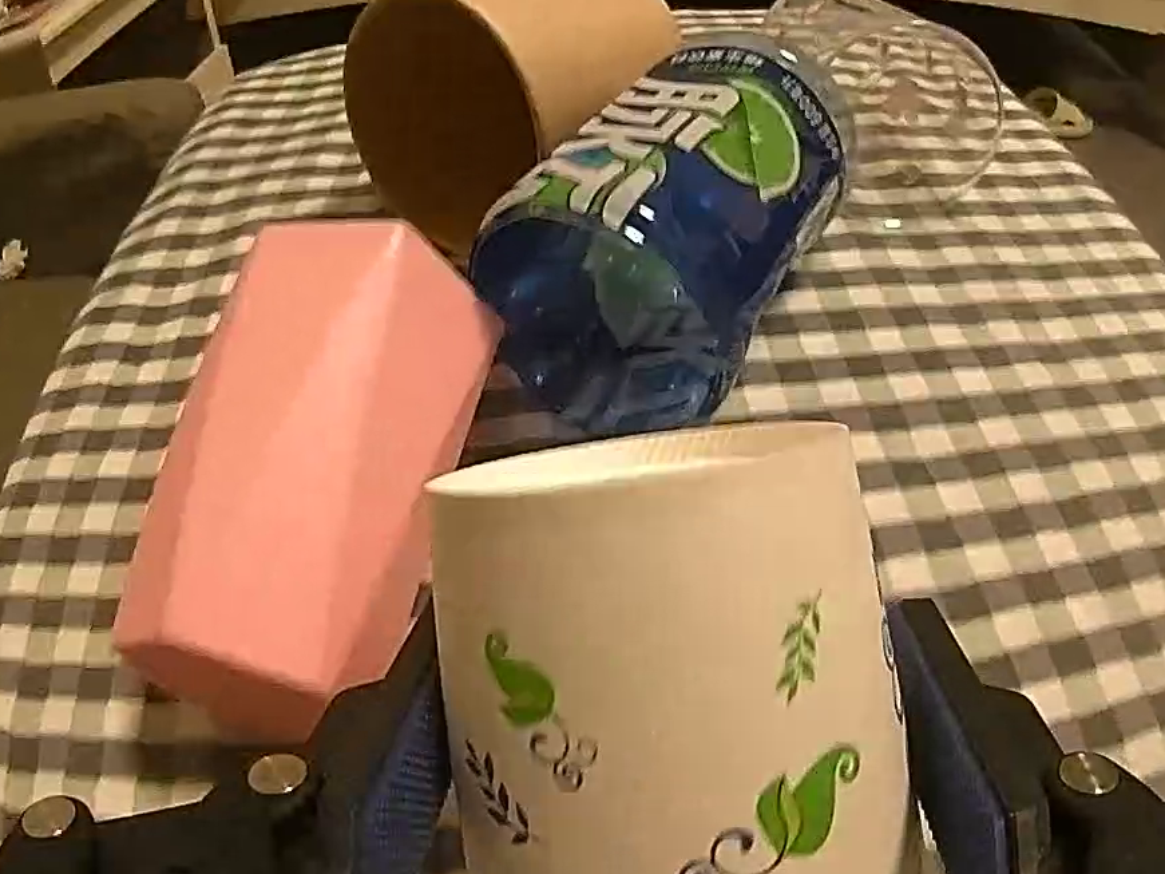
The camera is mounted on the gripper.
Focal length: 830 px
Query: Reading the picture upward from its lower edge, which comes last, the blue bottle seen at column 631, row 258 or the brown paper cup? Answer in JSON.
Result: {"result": "the brown paper cup"}
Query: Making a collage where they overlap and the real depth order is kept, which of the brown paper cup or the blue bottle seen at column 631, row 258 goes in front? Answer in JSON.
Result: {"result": "the blue bottle"}
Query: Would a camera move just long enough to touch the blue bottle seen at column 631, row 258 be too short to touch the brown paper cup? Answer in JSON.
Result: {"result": "yes"}
